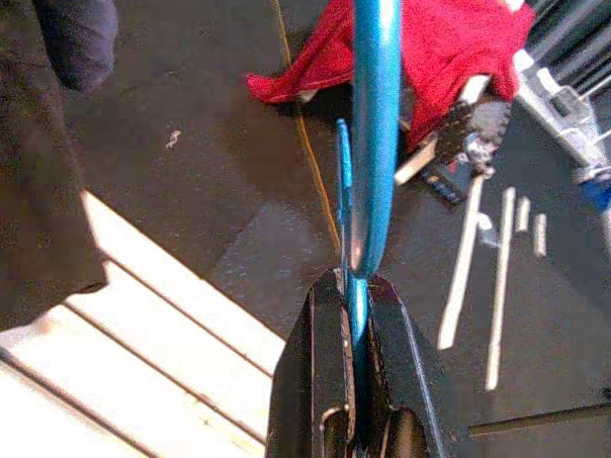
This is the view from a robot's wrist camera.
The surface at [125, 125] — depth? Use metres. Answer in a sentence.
Relative to the camera, the surface at [125, 125] sits at a depth of 0.932m.
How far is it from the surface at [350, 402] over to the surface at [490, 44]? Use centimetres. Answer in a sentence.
Between the surface at [350, 402] and the surface at [490, 44], the distance is 114.7cm.
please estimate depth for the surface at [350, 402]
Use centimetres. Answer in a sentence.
The surface at [350, 402] appears at a camera distance of 6.4cm.
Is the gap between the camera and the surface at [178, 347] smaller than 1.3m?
Yep.
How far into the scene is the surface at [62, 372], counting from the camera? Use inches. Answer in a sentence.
The surface at [62, 372] has a depth from the camera of 27.0in.
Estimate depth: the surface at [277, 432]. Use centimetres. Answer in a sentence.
Looking through the camera, the surface at [277, 432] is about 6.8cm away.
